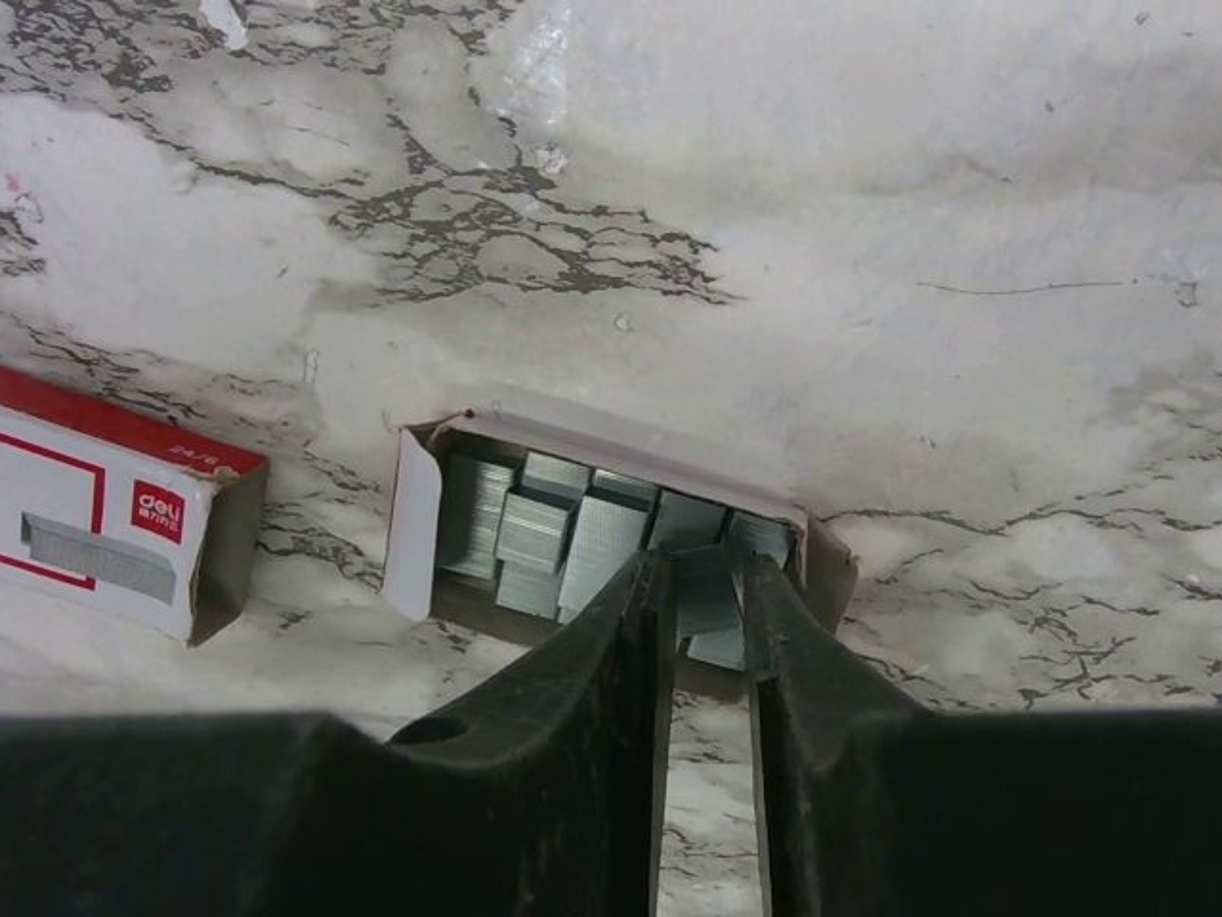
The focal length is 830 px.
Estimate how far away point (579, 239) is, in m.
0.14
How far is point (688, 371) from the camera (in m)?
0.15
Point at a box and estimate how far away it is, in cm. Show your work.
Position in the image: (86, 501)
Edge pixels: (43, 590), (105, 403)
Apparent size = sqrt((105 - 43)^2 + (590 - 403)^2) = 197 px
Actual size ≈ 3.7 cm
Depth = focal length * actual size / apparent size = 830 * 3.7 / 197 = 15.6 cm
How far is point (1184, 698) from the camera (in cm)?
17.6
